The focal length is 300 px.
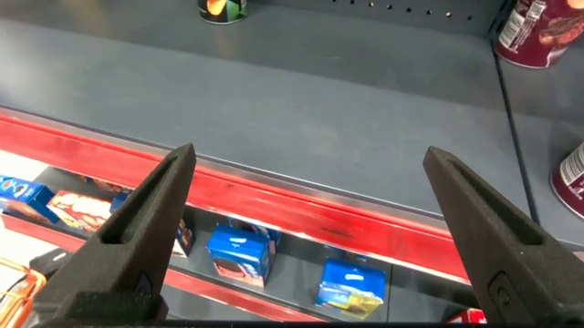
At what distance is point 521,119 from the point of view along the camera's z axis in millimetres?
328

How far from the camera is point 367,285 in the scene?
418 millimetres

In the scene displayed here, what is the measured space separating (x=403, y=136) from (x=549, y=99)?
7.87 inches

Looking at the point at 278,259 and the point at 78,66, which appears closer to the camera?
the point at 78,66

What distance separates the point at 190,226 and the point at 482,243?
0.58 m

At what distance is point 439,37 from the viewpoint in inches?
16.63

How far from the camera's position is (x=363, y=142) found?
297 millimetres

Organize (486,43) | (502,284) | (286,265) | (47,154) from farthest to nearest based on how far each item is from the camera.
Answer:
(286,265), (486,43), (47,154), (502,284)

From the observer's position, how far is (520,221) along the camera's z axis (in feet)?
0.27

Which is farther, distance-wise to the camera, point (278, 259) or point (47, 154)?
point (278, 259)

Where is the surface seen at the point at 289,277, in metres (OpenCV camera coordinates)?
(-0.004, 0.204, 0.537)

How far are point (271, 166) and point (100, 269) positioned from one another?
0.679 feet

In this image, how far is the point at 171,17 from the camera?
16.50 inches

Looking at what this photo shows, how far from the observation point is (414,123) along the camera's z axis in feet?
1.04

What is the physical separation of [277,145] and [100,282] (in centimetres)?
22.9

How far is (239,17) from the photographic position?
0.42 metres

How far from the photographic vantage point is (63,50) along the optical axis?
360mm

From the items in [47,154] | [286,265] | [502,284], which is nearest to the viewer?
[502,284]

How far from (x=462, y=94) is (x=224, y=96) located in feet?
0.91

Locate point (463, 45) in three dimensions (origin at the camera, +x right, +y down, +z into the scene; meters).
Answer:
(0.238, -0.166, 0.413)

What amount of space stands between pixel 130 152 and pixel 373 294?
35.1 centimetres

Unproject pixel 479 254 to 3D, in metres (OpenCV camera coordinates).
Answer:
(0.055, 0.027, 0.088)

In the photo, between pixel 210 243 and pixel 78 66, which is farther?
pixel 210 243
